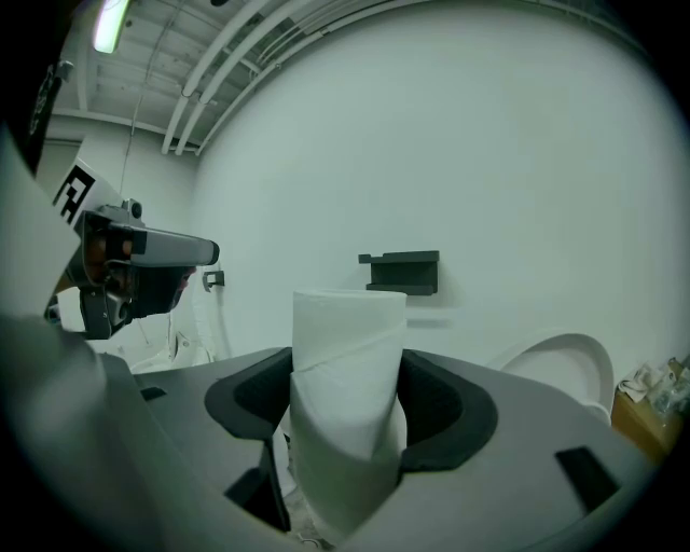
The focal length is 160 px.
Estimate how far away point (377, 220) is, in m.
0.434
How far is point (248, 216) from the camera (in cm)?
74.5
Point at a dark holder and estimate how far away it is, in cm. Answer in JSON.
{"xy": [402, 272], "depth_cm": 38.8}
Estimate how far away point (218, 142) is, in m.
1.092
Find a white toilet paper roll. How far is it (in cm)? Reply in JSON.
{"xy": [347, 395], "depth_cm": 6.7}
